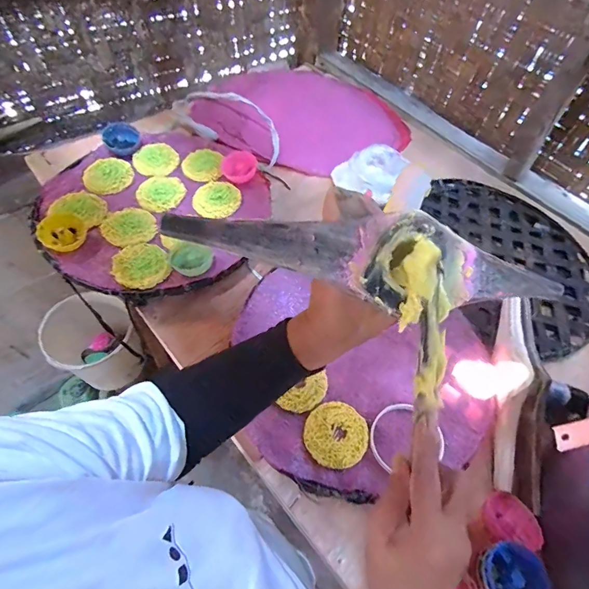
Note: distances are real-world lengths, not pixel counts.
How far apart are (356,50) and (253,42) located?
300 mm

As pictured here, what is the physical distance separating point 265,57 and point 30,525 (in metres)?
1.227

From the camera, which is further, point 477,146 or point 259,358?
point 477,146

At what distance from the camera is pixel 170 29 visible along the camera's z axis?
2.988ft

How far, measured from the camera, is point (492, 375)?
51.1 centimetres

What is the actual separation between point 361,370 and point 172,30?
934 millimetres

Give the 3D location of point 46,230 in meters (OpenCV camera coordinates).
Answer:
(-0.358, -0.093, 0.540)

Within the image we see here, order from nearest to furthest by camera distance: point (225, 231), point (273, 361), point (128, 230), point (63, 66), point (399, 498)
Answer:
1. point (225, 231)
2. point (399, 498)
3. point (273, 361)
4. point (128, 230)
5. point (63, 66)

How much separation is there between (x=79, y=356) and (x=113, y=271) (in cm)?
78.2

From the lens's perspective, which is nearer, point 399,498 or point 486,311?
point 399,498

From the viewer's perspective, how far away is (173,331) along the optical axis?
53.6 centimetres

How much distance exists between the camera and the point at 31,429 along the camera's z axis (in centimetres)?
24.1

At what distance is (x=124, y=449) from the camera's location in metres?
0.286

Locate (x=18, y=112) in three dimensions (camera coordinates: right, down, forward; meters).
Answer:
(-0.648, -0.427, 0.880)

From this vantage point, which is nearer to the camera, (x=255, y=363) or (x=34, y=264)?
(x=255, y=363)

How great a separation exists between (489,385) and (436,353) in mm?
316

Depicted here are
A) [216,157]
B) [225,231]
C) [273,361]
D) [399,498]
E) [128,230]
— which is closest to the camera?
[225,231]

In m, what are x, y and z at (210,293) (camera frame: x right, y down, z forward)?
(-0.130, -0.002, 0.574)

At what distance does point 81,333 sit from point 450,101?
1198 millimetres

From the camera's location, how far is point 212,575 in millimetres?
272

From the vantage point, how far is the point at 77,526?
215mm

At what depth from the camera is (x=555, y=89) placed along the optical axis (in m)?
0.719

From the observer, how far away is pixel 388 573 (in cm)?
25.8
